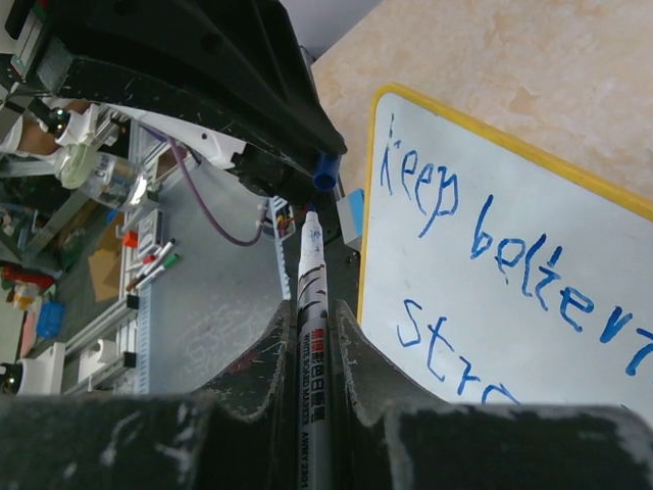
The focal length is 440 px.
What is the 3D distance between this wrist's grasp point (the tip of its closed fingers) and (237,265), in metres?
0.573

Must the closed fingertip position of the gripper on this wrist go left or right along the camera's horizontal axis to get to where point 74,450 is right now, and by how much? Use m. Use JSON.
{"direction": "left", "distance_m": 0.016}

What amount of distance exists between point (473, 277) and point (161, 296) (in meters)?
0.688

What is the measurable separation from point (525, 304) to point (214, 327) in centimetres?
53.8

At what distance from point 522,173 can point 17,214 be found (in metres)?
4.042

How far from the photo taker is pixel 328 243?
1.950 feet

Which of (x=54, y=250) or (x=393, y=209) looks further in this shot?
(x=54, y=250)

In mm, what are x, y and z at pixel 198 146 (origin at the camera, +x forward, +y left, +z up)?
(514, 149, 114)

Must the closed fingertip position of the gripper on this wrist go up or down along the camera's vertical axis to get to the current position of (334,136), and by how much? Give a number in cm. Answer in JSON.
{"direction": "up", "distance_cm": 7.4}

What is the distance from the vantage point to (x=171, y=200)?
0.929 metres

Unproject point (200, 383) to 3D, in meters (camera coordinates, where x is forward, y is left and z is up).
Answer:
(0.670, 0.192, -0.211)

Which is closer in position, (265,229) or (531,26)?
(531,26)

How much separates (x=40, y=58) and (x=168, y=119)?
34.0 cm

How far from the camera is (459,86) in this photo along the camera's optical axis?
21.00 inches

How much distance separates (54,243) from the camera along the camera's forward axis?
11.750 ft

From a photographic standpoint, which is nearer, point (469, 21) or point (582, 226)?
point (582, 226)

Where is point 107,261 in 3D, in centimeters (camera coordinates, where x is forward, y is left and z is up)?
(233.0, 115.6, -9.0)

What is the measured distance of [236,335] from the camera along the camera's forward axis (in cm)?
65.1

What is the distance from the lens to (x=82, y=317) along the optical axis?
2804 millimetres

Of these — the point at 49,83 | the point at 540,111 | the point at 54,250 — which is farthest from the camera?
the point at 54,250

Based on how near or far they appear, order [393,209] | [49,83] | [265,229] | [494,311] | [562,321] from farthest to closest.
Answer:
[265,229] → [393,209] → [494,311] → [562,321] → [49,83]

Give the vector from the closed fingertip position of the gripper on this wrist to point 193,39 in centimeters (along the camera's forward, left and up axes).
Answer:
(1.2, 4.6, 9.7)

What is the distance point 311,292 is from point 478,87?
0.455 metres

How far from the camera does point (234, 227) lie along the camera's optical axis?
0.746 m

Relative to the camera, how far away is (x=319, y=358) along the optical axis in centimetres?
11.5

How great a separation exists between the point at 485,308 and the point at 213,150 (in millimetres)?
361

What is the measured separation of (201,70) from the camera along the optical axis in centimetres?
17.1
